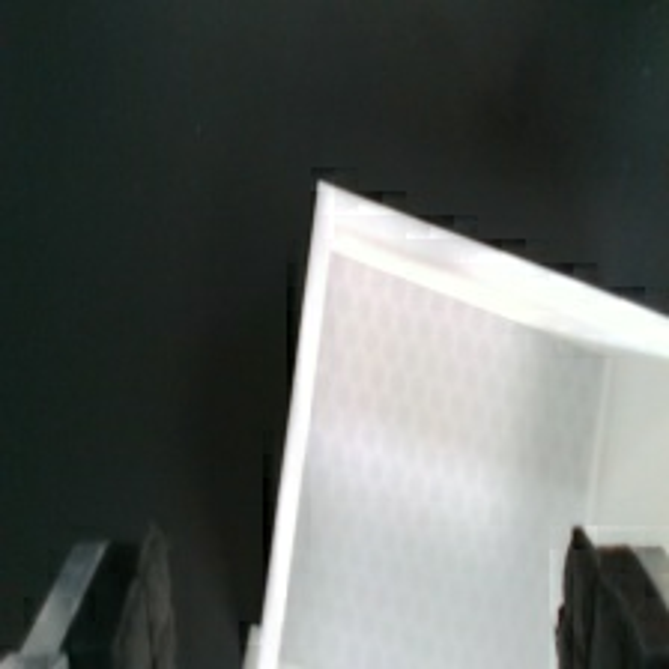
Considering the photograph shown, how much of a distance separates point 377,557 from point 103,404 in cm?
9.1

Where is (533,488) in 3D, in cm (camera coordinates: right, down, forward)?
(6.3, 2.9, 15.5)

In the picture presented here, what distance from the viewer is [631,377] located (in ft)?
0.501

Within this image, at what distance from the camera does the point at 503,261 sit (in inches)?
4.48

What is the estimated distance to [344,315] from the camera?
0.151m

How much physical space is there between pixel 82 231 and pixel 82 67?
0.029 meters

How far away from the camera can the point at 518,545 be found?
15.5 centimetres

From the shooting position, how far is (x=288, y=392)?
15.1 centimetres

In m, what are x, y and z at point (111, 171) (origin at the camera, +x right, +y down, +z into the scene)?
(-0.071, -0.028, 0.148)

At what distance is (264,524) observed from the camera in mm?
151

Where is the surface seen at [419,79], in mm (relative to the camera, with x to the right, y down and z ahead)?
(26, -46, 154)

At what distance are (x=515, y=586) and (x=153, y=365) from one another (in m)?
0.123

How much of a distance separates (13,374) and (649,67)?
0.700 ft

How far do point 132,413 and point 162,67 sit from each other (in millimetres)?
62

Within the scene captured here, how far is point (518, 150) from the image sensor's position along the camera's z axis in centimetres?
15.6

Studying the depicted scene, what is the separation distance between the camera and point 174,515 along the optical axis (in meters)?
0.149

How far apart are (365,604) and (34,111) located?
0.444ft

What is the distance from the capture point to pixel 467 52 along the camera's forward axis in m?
0.155
